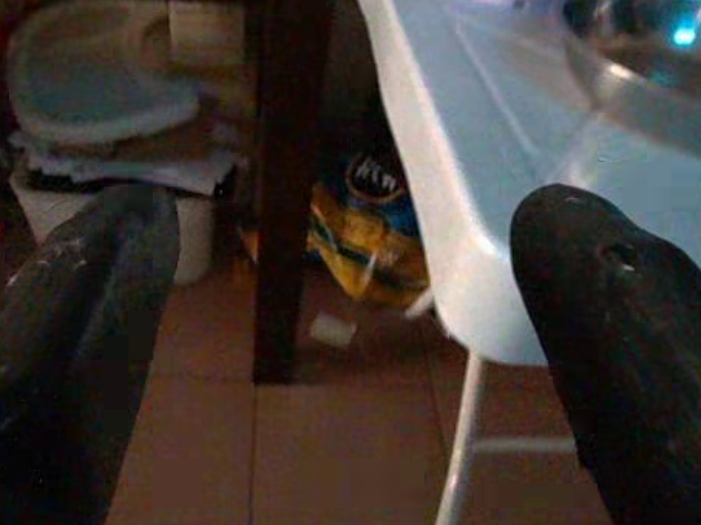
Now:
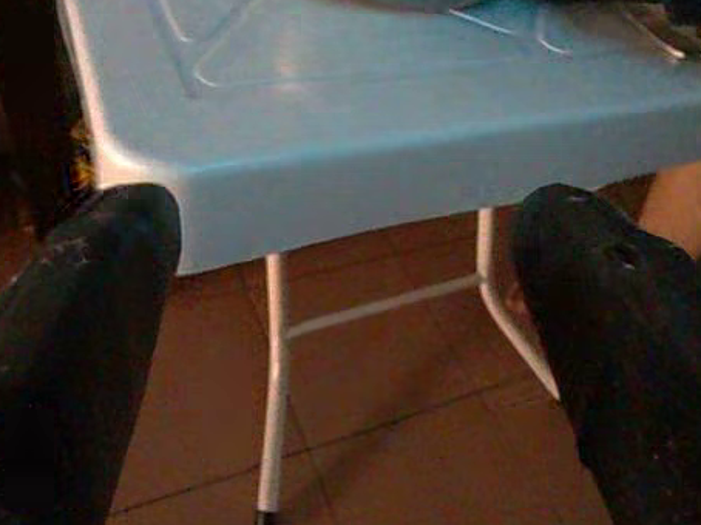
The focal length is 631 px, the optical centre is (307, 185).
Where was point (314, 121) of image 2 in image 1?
hidden
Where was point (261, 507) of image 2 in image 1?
out of view
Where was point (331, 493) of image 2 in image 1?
out of view
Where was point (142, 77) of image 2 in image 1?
[498, 178]
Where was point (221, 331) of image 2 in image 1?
[400, 425]
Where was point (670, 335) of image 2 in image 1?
on the gripper
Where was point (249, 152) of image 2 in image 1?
hidden
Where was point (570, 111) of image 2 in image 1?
out of view
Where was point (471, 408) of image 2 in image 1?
out of view
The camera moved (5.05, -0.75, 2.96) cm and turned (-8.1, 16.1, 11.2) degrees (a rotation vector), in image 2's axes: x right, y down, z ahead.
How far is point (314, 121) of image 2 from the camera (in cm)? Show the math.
In image 1: hidden, so can't triangulate
Depth ≈ 18.7 cm
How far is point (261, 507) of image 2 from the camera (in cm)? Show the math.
In image 1: out of view, so can't triangulate
Depth ≈ 72.8 cm
